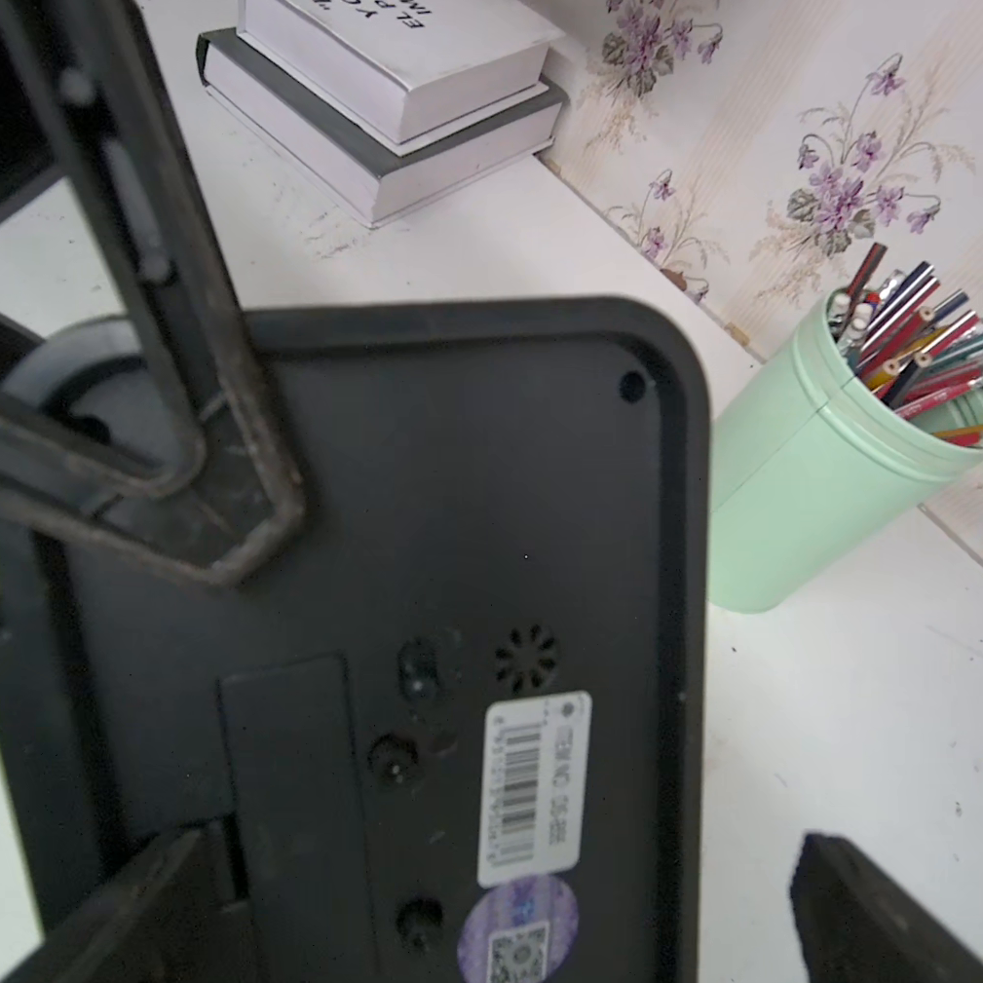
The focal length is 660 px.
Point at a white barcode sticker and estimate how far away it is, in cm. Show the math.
Location: (536, 734)
Endpoints: (528, 876), (539, 697)
Size in pixels = √((539 − 528)² + (876 − 697)²) = 179 px
Real size ≈ 2.9 cm
Depth = focal length × real size / size in pixels = 660 × 2.9 / 179 = 10.7 cm
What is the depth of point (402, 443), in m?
0.089
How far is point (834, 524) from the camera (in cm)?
33.4
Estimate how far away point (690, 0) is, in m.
0.528
